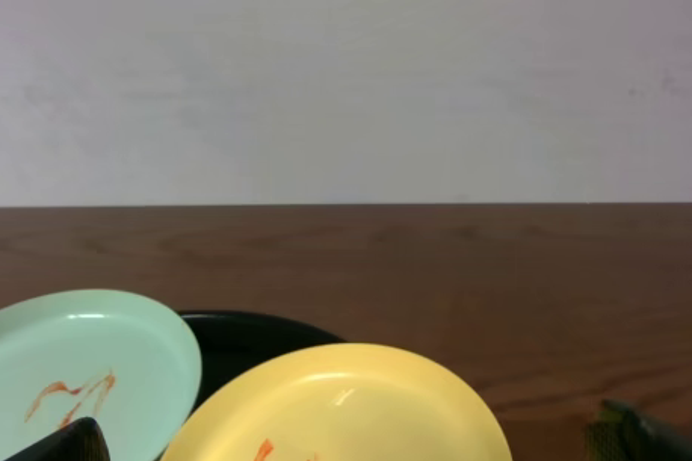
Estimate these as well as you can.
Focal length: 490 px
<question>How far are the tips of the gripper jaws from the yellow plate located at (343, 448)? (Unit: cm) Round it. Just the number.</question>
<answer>19</answer>
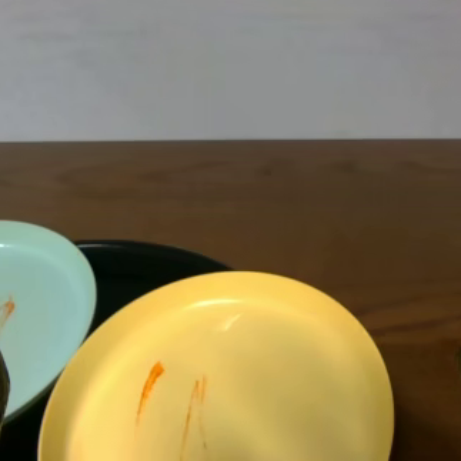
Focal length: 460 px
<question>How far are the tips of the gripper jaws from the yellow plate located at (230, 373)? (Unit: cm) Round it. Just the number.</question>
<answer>19</answer>
